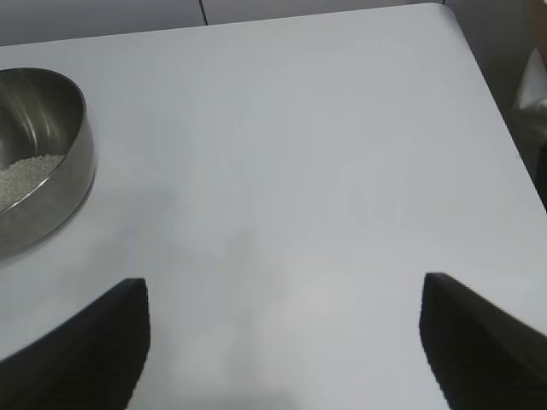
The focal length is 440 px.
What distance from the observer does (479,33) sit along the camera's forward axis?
0.68 metres

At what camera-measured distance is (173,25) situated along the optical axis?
0.69 m

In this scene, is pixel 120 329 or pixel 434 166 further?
pixel 434 166

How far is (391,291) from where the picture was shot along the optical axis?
354 mm

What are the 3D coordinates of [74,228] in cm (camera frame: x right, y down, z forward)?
(-18.9, 3.1, 41.4)

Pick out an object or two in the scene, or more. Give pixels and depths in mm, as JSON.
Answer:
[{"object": "bowl", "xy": [43, 163], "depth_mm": 470}]

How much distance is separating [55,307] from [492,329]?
35.9cm

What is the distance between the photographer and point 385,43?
1.903 feet

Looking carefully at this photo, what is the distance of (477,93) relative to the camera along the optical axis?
1.648ft

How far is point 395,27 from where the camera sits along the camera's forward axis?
604 millimetres

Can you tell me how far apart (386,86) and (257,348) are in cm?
34.3

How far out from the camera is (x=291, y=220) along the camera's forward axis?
1.329ft

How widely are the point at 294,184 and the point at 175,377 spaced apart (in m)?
0.20

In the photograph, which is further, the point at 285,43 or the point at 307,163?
the point at 285,43

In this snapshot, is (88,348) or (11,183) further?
(11,183)

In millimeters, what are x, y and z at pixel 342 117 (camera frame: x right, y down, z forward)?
(74, -88, 493)

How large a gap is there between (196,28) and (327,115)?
264mm

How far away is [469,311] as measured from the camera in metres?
0.10
